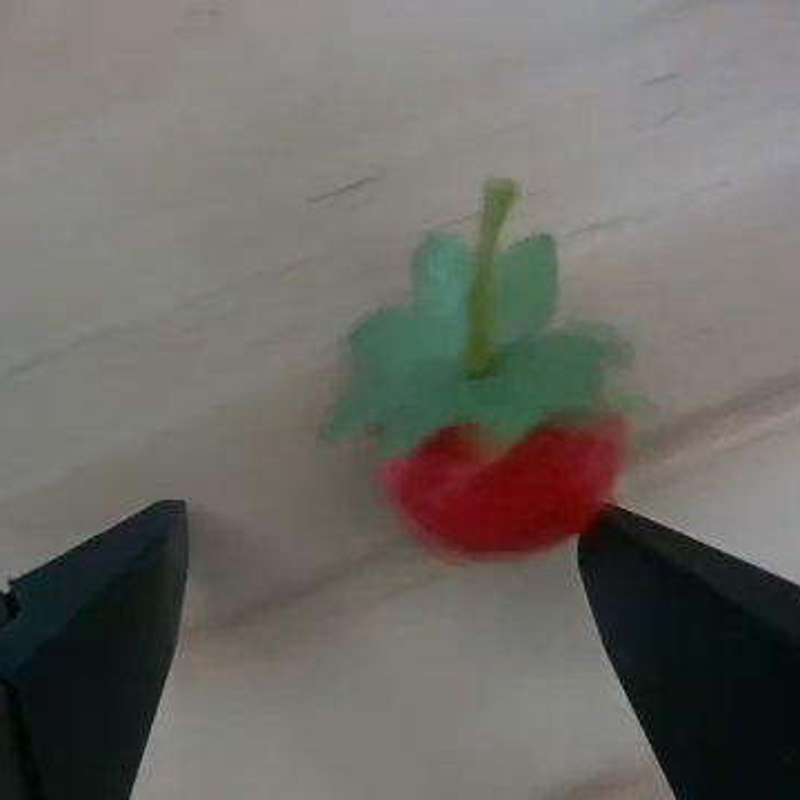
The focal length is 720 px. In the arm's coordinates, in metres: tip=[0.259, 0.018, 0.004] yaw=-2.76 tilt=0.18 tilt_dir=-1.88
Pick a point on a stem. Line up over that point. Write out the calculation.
Stem: at (501, 190)
Where the gripper would land: (382, 521)
Gap right in the picture ~ 0.016 m
Gap up in the picture ~ 0.050 m
Picture right, in the arm's axes = (cos(yaw), sin(yaw)) = (cos(-2.76), sin(-2.76)) = (-0.928, -0.372)
Picture up, in the arm's axes = (-sin(yaw), cos(yaw)) = (0.372, -0.928)
Move = gap right * picture right + gap up * picture up = 0.016 * (-0.928, -0.372) + 0.050 * (0.372, -0.928) = (0.004, -0.052) m
New position = tip + move = (0.259, 0.018) + (0.004, -0.052) = (0.263, -0.034) m
Length of the move = sqrt(0.004**2 + (-0.052)**2) = 0.052 m
Lined up already (within 0.02 m)? 0.052 >= 0.02, so no
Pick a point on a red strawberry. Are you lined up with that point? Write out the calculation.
Red strawberry: at (505, 503)
Where the gripper would land: (382, 521)
Gap right in the picture ~ 0.010 m
Gap up in the picture ~ 0.011 m
Picture right, in the arm's axes = (cos(yaw), sin(yaw)) = (cos(-2.76), sin(-2.76)) = (-0.928, -0.372)
Picture up, in the arm's axes = (-sin(yaw), cos(yaw)) = (0.372, -0.928)
Move = gap right * picture right + gap up * picture up = 0.010 * (-0.928, -0.372) + 0.011 * (0.372, -0.928) = (-0.005, -0.014) m
New position = tip + move = (0.259, 0.018) + (-0.005, -0.014) = (0.254, 0.004) m
Length of the move = sqrt((-0.005)**2 + (-0.014)**2) = 0.015 m
Lined up (within 0.02 m)? 0.015 < 0.02, so yes
